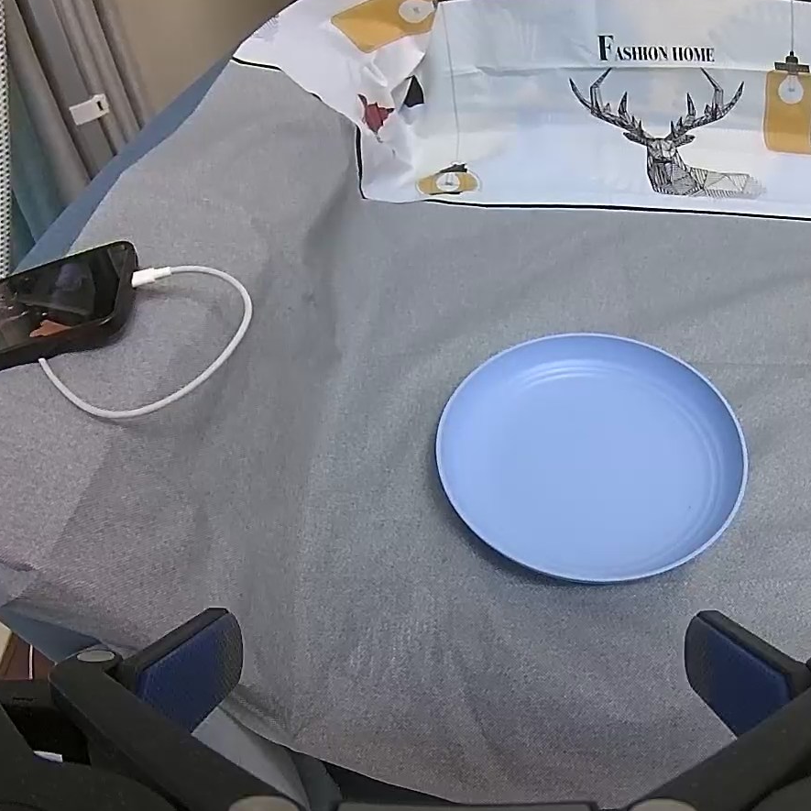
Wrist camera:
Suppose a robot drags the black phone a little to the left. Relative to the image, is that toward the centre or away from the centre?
away from the centre
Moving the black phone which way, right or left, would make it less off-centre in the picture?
right
